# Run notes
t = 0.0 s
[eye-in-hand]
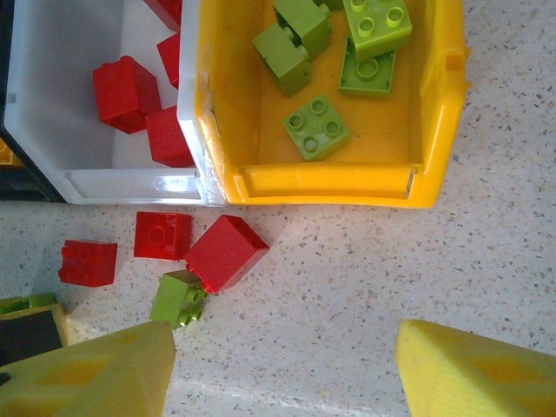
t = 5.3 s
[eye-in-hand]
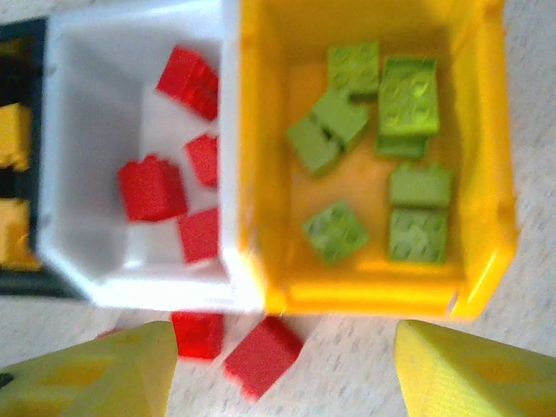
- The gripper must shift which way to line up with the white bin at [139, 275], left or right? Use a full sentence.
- To center on the white bin at [139, 275], the arm must translate left.
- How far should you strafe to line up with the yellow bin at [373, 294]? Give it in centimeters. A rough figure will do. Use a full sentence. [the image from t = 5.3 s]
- To be in line with the yellow bin at [373, 294], the fingertips should slide 5cm right.
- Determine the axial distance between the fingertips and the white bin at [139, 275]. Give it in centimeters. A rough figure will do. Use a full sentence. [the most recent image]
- The white bin at [139, 275] lies ahead of the gripper tips, along the gripper axis, by 11cm.
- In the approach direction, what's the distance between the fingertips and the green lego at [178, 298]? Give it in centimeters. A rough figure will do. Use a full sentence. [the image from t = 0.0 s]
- Counting only the direction the gripper points, the green lego at [178, 298] is ahead of the jaw tips by 10cm.
